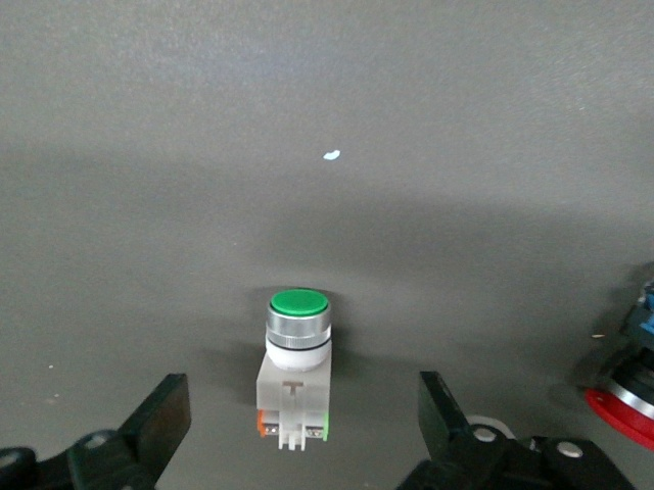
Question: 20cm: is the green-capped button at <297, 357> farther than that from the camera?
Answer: no

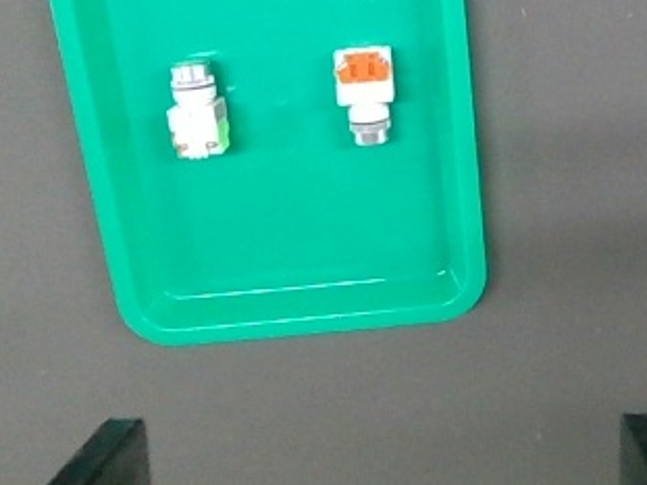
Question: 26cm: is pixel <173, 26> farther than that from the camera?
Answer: yes

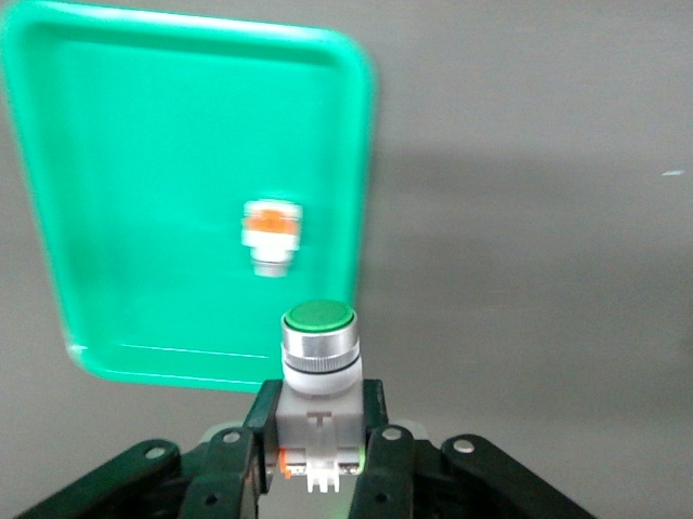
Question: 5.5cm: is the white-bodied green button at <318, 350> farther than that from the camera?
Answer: yes

